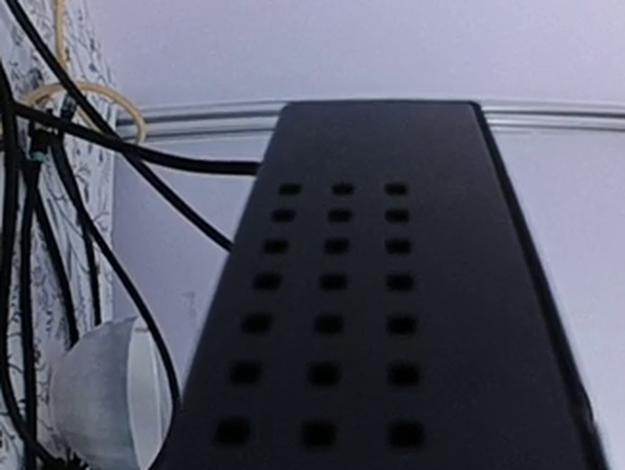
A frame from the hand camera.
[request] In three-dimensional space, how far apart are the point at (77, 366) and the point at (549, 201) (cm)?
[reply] approximately 61.2 centimeters
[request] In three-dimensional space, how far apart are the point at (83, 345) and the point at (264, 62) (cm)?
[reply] approximately 39.9 centimeters
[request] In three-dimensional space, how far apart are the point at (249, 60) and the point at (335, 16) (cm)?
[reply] approximately 11.8 centimeters
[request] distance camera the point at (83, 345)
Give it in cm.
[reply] approximately 41.8 centimeters
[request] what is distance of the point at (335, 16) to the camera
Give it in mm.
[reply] approximately 627 millimeters
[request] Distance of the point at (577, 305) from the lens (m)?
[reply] approximately 0.756 meters
